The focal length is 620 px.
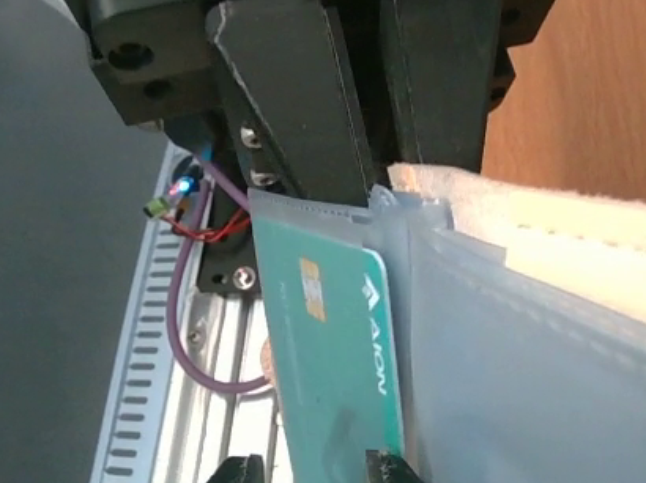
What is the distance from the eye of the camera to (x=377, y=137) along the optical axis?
0.116m

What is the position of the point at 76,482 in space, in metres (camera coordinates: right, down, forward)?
(-0.153, 0.150, 0.373)

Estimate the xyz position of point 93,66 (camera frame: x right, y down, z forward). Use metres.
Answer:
(-0.045, -0.034, 0.122)

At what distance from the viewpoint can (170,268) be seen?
0.430m

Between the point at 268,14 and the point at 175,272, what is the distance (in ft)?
1.048

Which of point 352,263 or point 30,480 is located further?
point 30,480

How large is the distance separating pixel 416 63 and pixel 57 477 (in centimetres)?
37.2

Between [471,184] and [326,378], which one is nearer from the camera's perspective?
[471,184]

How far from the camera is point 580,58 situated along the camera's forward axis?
17.02 inches

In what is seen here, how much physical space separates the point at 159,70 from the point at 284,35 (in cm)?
2.9

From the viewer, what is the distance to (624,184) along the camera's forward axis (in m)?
0.381

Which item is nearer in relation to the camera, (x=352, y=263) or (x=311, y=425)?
(x=352, y=263)

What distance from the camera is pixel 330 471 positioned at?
0.398 feet

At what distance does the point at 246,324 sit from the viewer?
39.8 cm

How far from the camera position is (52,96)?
540 mm

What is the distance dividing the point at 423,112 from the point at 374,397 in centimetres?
4.8

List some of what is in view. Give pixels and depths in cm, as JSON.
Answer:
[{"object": "teal card", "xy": [339, 353], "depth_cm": 10.7}]

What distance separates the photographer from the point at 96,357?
411 millimetres
